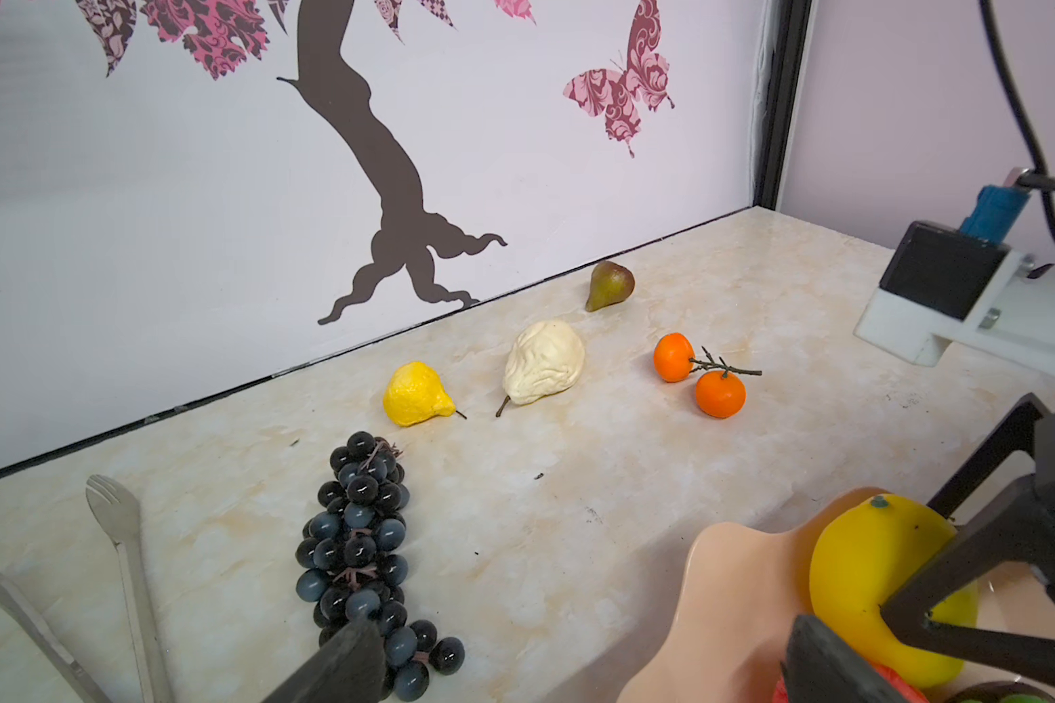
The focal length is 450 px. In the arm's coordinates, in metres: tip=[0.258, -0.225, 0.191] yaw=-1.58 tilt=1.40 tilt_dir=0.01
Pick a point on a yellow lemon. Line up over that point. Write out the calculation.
Yellow lemon: at (863, 563)
Spot straight below the gripper: below the image
Error right in the image ≈ 0.124 m
Error up in the image ≈ 0.075 m
Image right, in the arm's axes = (cos(yaw), sin(yaw)) = (cos(-1.58), sin(-1.58)) = (-0.009, -1.000)
Image up, in the arm's axes = (-sin(yaw), cos(yaw)) = (1.000, -0.009)
Move = error right × image right + error up × image up = 0.124 × (-0.009, -1.000) + 0.075 × (1.000, -0.009) = (0.074, -0.125) m
New position = tip + move = (0.258, -0.225) + (0.074, -0.125) = (0.332, -0.350) m
Length of the move = √(0.074² + (-0.125)²) = 0.145 m
Lined up already (within 0.02 m)? 0.145 ≥ 0.02, so no
